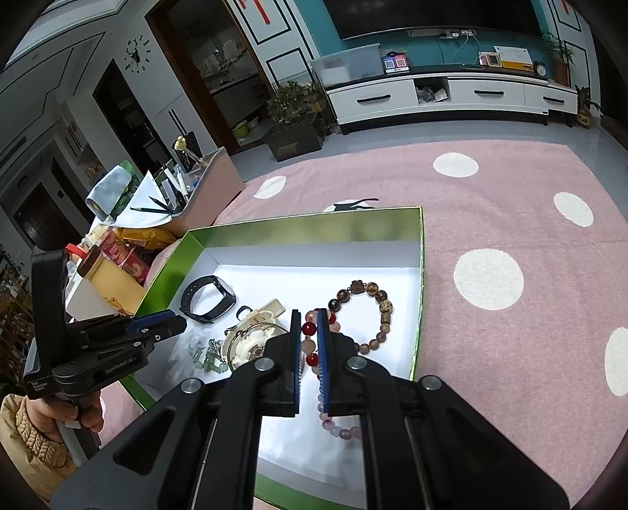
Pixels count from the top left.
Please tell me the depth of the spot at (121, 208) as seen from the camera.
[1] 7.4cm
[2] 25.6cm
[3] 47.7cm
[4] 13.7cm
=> 3
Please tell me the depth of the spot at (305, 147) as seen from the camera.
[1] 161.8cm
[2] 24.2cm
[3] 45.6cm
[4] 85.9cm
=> 1
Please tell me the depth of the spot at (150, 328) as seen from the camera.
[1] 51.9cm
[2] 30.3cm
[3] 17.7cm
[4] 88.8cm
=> 3
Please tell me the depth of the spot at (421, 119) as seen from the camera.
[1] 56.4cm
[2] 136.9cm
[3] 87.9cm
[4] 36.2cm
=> 2
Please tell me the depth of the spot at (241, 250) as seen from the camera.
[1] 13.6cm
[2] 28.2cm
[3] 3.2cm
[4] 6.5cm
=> 2
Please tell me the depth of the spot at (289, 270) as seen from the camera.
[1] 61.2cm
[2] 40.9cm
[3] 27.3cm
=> 3
